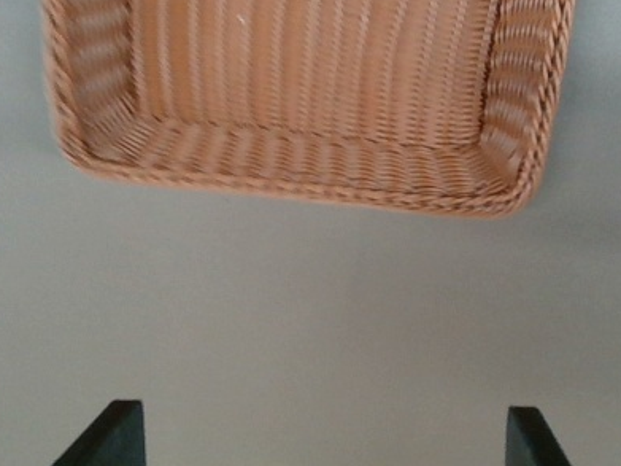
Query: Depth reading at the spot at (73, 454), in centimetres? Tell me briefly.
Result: 13.0 centimeters from the camera.
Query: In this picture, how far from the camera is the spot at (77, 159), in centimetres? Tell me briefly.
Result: 45.1 centimeters, roughly.
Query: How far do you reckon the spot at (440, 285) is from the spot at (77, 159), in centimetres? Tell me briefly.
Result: That's roughly 30.6 centimeters.
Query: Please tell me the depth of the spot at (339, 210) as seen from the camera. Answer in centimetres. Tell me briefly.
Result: That's 51.3 centimeters.
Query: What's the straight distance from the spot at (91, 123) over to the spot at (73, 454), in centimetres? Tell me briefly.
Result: About 36.5 centimeters.
